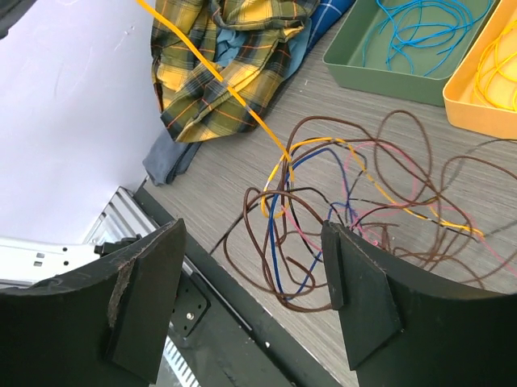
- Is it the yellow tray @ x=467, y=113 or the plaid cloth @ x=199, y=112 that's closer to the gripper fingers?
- The yellow tray
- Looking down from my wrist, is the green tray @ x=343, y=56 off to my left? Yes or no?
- No
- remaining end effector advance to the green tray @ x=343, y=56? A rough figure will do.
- Approx. 394 mm
